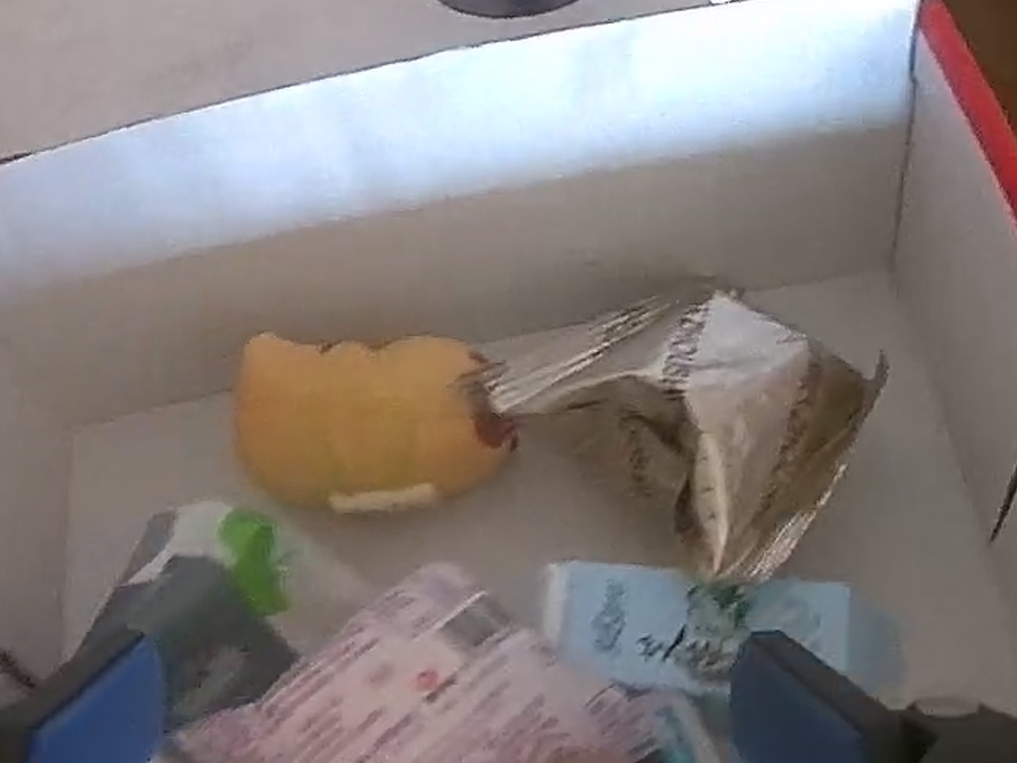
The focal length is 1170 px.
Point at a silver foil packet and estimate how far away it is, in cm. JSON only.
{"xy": [724, 416], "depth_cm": 27.4}
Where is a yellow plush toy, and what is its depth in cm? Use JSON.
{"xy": [350, 430], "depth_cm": 30.5}
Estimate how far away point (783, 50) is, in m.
0.284
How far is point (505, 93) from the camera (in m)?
0.291
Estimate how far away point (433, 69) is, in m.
0.284
